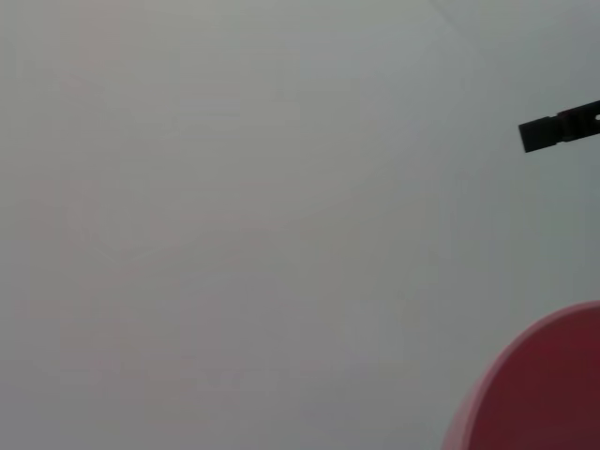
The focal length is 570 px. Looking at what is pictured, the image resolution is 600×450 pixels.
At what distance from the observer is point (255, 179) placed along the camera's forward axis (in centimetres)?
53.4

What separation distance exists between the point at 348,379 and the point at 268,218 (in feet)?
0.516

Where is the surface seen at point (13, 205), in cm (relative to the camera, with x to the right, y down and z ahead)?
(-22.7, -1.8, 46.7)

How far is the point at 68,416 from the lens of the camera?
422 millimetres

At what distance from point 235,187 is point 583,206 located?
0.384 metres

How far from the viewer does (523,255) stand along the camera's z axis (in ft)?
1.903

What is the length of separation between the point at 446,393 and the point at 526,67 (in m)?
0.423

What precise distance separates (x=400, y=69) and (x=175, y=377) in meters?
0.409

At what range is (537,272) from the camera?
57.6cm

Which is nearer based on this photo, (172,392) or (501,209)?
(172,392)

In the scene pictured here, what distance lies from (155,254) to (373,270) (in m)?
0.196

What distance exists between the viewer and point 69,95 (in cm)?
51.7

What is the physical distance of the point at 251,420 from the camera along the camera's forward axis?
0.447 metres

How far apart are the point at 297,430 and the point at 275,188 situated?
0.215 m

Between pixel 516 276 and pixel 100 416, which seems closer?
pixel 100 416

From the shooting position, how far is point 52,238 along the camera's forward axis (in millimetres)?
468

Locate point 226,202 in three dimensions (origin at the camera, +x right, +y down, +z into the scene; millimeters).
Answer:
(-61, -23, 517)

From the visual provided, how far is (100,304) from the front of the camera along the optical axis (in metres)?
0.457

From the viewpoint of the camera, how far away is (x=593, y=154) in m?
0.668

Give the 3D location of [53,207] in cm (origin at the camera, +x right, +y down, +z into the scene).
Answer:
(-19.7, -1.6, 47.4)
